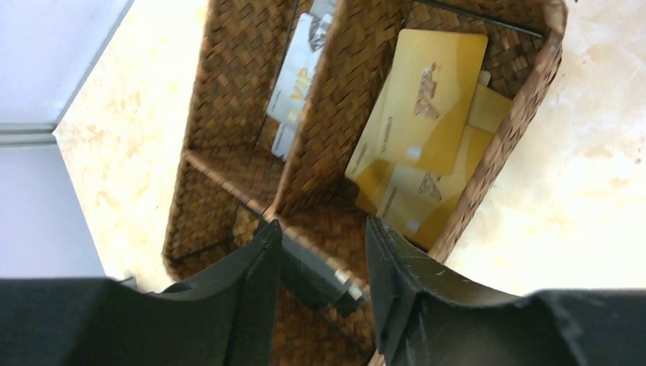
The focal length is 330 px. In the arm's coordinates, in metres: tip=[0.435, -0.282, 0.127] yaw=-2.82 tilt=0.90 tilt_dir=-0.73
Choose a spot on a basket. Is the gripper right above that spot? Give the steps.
Basket: pixel (238, 186)
Spot straight below the gripper: (402, 196)
Error right in the image ≈ -0.091 m
Error up in the image ≈ 0.008 m
Image right, in the arm's axes = (cos(yaw), sin(yaw)) = (cos(-2.82), sin(-2.82)) = (-0.949, -0.316)
Image up, in the arm's axes = (-sin(yaw), cos(yaw)) = (0.316, -0.949)
Move = error right × image right + error up × image up = -0.091 × (-0.949, -0.316) + 0.008 × (0.316, -0.949) = (0.089, 0.021) m
Target = tip + move = (0.435, -0.282) + (0.089, 0.021) = (0.524, -0.261) m
Distance to move = √(0.089² + 0.021²) = 0.091 m
Lined up (within 0.02 m)? 0.091 ≥ 0.02, so no
